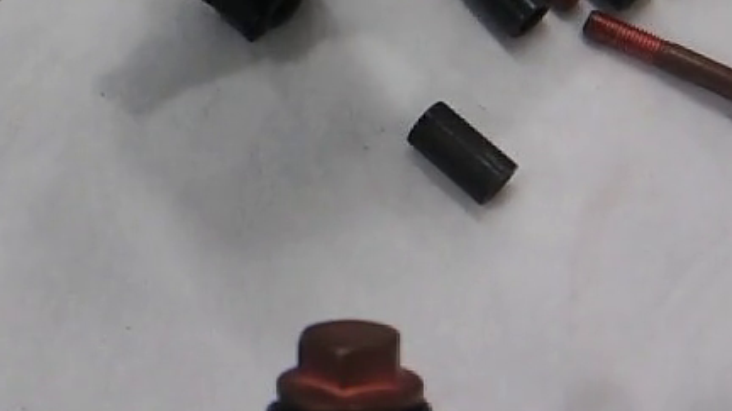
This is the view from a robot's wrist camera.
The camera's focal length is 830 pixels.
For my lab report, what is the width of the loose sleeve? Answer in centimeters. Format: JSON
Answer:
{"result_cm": 1.7}
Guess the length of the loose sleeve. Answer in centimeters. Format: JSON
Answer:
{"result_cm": 3.5}
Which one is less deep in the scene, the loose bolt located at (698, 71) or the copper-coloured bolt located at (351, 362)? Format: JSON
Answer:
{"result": "copper-coloured bolt"}
